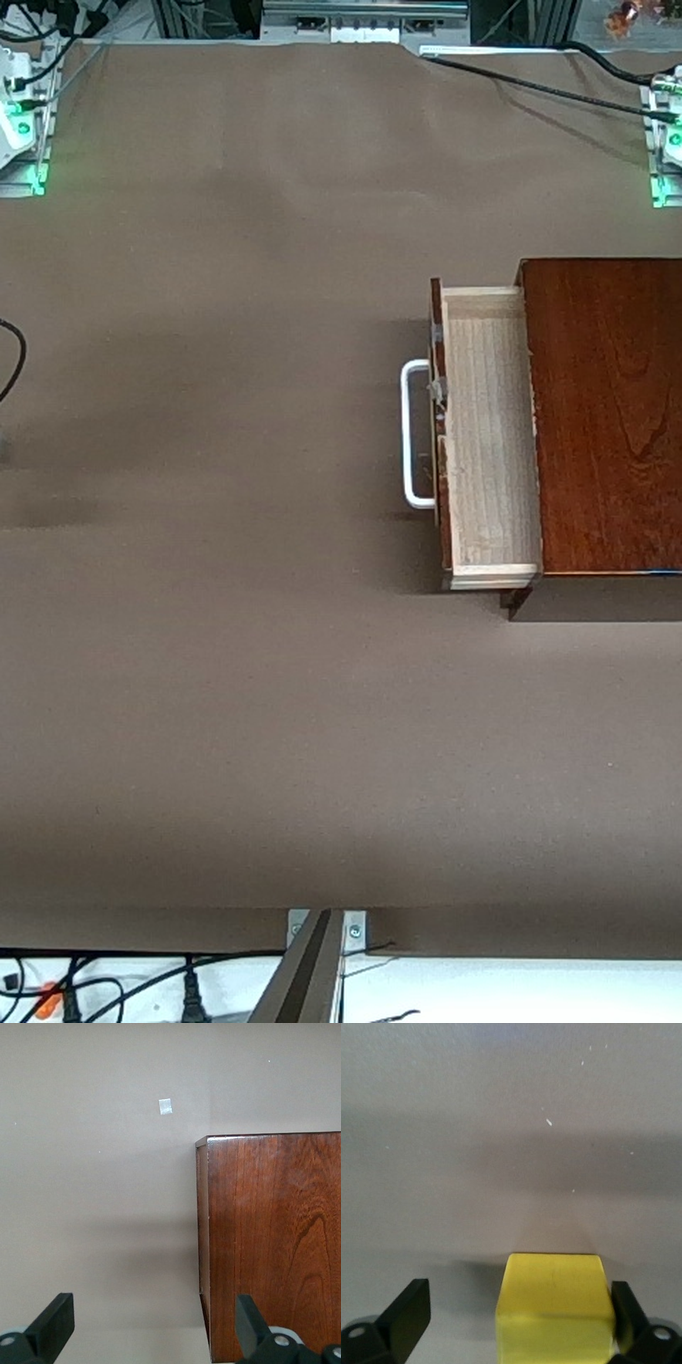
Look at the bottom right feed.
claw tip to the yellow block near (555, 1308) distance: 4 centimetres.
